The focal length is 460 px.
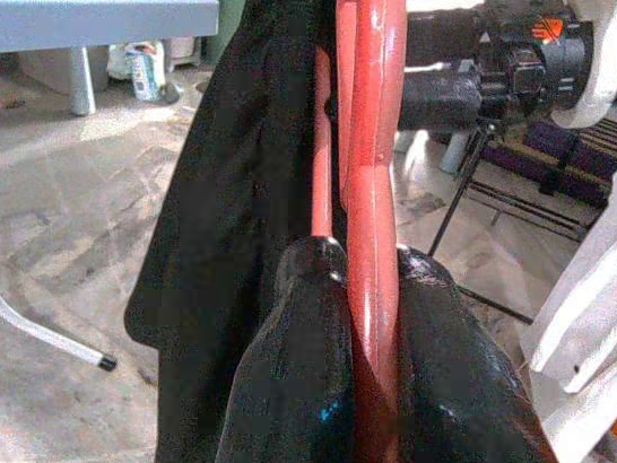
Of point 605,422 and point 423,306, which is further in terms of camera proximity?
point 605,422

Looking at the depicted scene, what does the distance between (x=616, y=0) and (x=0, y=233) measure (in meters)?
1.32

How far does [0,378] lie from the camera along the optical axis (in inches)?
34.37

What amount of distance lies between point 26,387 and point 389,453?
1.00 meters

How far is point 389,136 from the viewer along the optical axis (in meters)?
0.08

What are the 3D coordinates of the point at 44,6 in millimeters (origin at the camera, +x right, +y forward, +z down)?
(-225, 403, -192)

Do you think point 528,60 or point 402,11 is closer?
point 402,11

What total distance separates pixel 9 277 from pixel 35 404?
34.4 centimetres

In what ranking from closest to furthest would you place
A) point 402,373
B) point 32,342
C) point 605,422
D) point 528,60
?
point 402,373, point 528,60, point 605,422, point 32,342

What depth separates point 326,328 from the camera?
0.06 meters

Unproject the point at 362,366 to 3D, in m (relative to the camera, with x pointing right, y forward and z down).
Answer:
(0.008, 0.066, 0.019)

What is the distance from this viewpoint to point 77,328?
992mm

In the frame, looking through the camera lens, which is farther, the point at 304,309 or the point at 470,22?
the point at 470,22

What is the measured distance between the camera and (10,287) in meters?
1.04

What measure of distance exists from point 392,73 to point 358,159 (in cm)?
1.5

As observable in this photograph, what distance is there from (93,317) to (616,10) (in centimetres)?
106.7

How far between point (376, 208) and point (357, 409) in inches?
1.22

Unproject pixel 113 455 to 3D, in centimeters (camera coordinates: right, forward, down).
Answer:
(-33.7, 80.8, 38.8)

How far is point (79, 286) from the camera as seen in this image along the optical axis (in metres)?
1.08

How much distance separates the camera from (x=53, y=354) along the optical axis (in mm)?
931

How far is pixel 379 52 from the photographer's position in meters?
0.07

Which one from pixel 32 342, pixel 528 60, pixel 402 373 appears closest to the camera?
pixel 402 373

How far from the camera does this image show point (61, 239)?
1.19 meters
